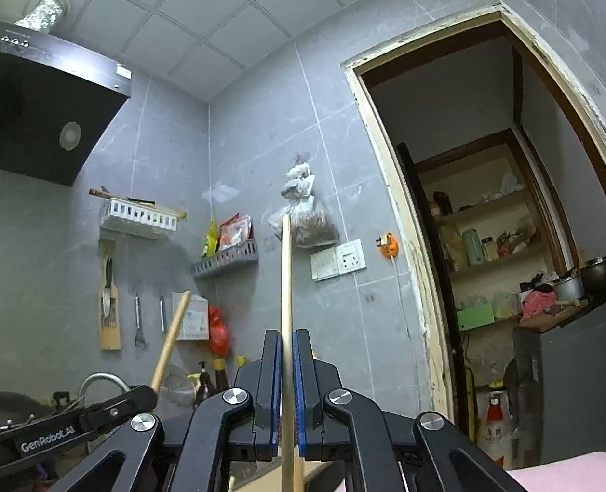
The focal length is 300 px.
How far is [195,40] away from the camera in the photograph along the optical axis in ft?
3.497

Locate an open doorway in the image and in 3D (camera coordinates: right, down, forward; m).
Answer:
(501, 253), at (1.341, 0.030, 1.674)

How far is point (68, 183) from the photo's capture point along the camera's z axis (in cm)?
71.6

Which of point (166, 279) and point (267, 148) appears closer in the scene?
point (166, 279)

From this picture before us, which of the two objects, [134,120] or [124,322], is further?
[134,120]

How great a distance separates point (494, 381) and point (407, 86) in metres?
1.857

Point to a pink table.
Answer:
[574,489]

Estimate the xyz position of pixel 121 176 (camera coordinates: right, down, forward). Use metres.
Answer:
(-0.652, -0.262, 0.913)

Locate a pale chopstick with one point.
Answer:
(286, 286)

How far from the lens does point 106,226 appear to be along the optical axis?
2.598ft

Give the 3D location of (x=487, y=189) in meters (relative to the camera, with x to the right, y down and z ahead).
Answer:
(1.333, -0.418, 1.813)

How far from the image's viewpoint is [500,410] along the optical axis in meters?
1.158

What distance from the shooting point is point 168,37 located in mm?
1001

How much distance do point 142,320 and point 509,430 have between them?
6.041 feet

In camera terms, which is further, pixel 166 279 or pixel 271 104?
pixel 271 104

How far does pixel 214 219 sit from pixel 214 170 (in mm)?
295

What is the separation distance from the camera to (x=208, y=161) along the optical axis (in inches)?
52.60

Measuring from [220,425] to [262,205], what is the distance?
104.3cm

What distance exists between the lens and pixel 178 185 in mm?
1138

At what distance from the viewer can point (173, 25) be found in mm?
947
